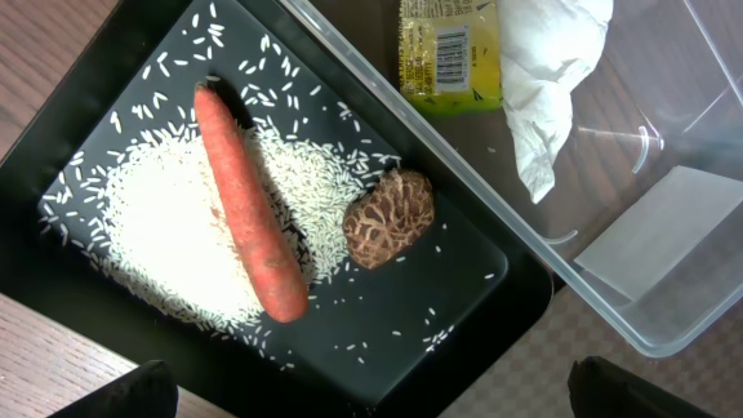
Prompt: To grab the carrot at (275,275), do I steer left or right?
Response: left

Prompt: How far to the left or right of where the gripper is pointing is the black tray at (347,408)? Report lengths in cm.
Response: 1.9 cm to the left

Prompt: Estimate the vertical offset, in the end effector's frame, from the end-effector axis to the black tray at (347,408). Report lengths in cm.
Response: 18.0 cm down

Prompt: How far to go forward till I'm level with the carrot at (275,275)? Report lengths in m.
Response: 0.126 m

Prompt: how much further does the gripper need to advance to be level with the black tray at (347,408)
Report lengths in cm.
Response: 15.0 cm

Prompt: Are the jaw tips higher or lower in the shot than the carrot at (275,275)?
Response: lower

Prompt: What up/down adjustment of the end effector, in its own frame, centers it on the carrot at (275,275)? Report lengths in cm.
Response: 5.0 cm down

